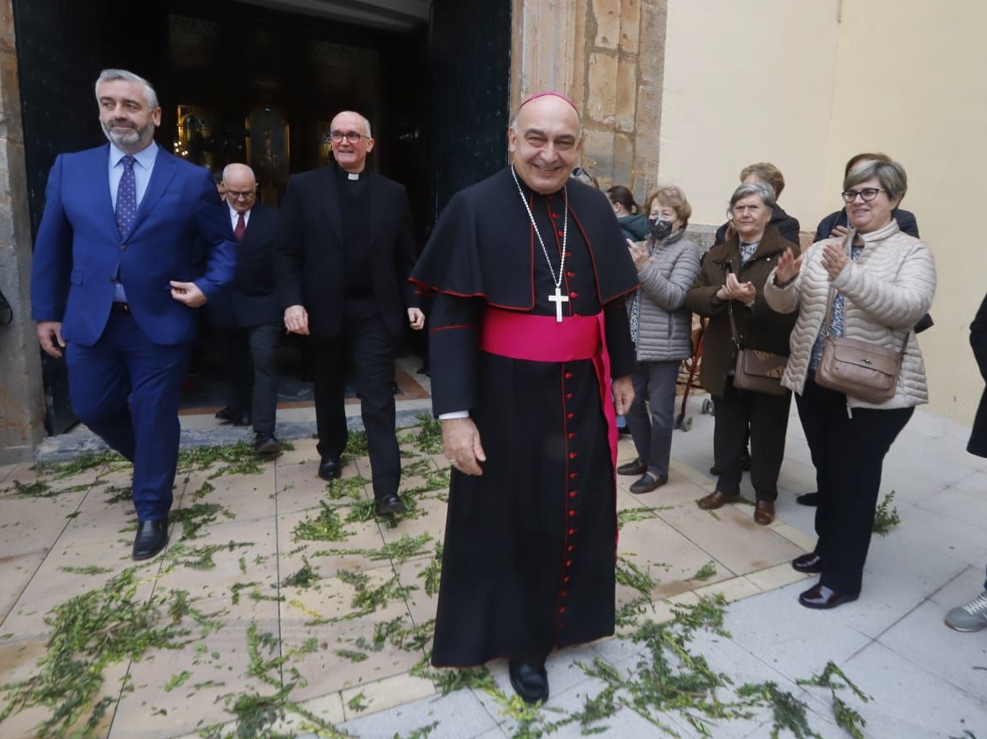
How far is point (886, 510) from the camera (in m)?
3.742
